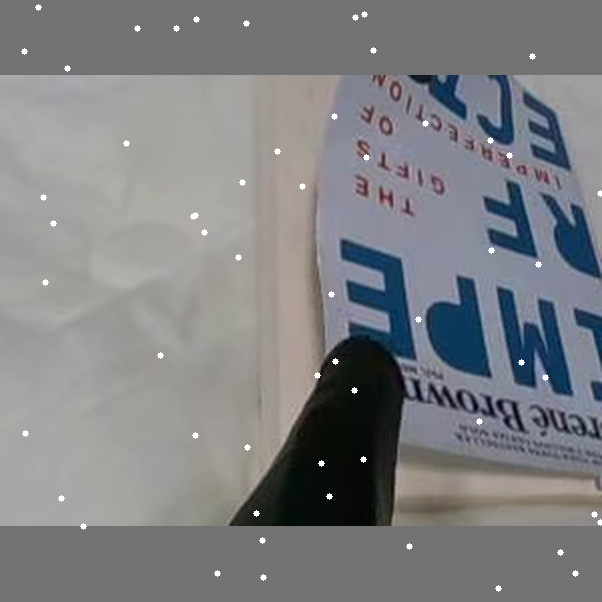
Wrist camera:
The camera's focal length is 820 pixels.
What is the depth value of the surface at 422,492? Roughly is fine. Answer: roughly 10 inches
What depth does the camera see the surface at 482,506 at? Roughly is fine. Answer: roughly 10 inches
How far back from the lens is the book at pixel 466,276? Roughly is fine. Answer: roughly 11 inches
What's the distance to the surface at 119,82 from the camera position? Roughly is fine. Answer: roughly 13 inches
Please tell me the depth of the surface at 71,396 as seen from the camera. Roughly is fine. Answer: roughly 10 inches
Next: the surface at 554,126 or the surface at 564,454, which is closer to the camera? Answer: the surface at 564,454
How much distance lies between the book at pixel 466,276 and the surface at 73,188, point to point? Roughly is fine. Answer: roughly 6 inches
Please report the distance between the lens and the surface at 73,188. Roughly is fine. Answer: roughly 12 inches
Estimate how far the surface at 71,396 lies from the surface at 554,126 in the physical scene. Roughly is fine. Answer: roughly 10 inches
